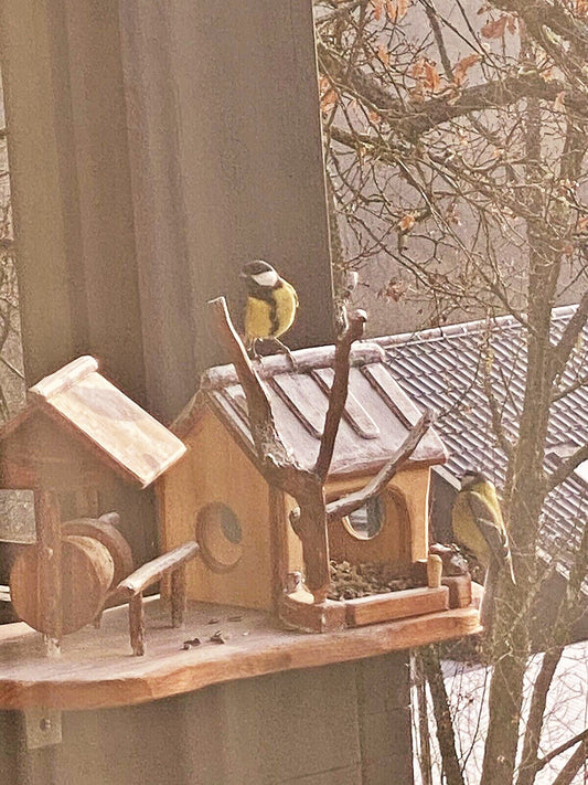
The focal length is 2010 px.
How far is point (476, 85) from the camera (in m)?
2.590
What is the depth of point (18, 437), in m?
2.019
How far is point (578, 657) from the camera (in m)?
2.663
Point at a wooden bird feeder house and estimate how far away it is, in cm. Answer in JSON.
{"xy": [265, 510], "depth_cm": 214.1}
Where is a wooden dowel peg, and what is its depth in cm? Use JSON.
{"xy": [178, 596], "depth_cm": 210.0}
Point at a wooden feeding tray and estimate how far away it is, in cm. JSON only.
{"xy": [376, 597], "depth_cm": 207.2}
